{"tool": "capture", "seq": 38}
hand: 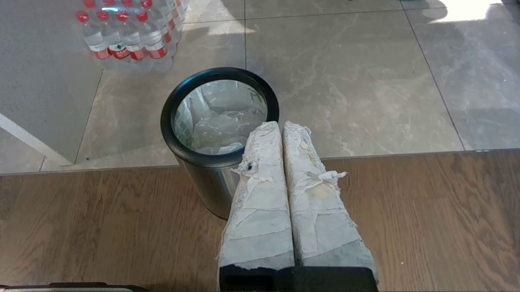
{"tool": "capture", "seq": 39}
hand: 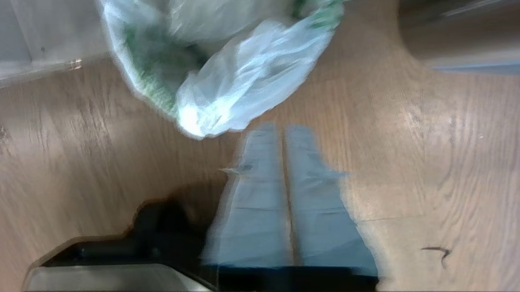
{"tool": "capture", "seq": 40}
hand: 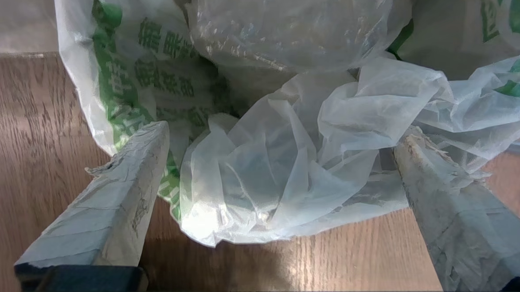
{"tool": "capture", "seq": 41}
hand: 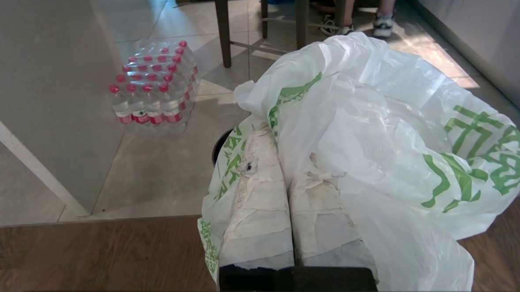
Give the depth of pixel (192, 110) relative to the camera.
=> 48.0 in.
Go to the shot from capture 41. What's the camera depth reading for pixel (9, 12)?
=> 25.2 in.
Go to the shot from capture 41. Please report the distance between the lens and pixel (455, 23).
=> 55.2 in.
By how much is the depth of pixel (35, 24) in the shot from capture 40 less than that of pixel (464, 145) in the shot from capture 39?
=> 4.3 in.
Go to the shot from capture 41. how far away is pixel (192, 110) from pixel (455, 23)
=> 52.4 in.
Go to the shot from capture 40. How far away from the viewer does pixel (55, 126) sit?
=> 17.9 in.
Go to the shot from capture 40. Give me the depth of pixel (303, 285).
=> 18.3 in.
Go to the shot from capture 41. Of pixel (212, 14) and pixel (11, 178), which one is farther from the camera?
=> Pixel (212, 14).
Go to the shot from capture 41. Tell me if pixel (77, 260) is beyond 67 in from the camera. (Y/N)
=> N.
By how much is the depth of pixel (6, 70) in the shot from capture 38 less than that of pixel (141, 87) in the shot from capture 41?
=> 15.1 in.
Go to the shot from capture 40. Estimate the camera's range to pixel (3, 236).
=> 19.9 in.
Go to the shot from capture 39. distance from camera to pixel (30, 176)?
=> 27.1 in.
